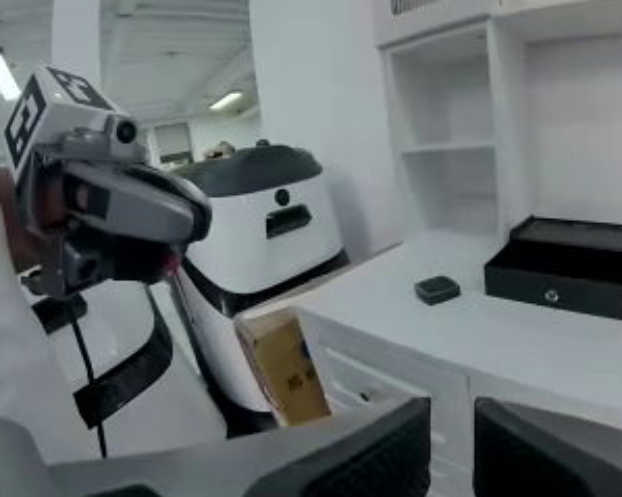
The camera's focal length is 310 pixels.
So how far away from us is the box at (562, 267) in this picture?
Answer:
about 42.4 cm
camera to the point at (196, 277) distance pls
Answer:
about 106.2 cm
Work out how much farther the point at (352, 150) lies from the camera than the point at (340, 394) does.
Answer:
about 58.7 cm
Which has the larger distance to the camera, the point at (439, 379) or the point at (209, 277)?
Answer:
the point at (209, 277)
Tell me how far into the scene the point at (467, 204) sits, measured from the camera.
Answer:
about 86.9 cm
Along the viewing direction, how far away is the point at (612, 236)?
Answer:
about 38.1 cm
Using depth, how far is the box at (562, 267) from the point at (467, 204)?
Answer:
about 47.8 cm
